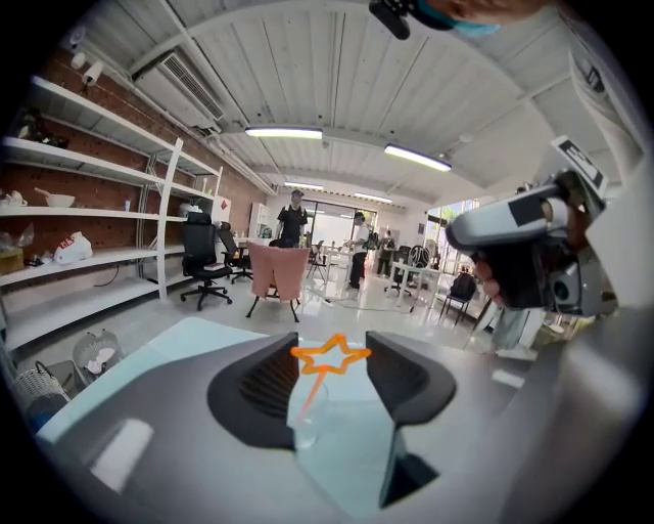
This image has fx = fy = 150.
measured depth of the pink-draped chair at pixel <279, 271> - 1.46 m
depth reading for the surface at <212, 267> - 1.54 m
Euclidean the pink-draped chair at pixel <279, 271>–the surface at <427, 332> - 2.07 m
the surface at <387, 295> camera range - 3.18 m
closer to camera (the surface at <427, 332> vs the surface at <371, 293>) - the surface at <427, 332>
sensor-to-surface at <203, 304> distance - 1.51 m
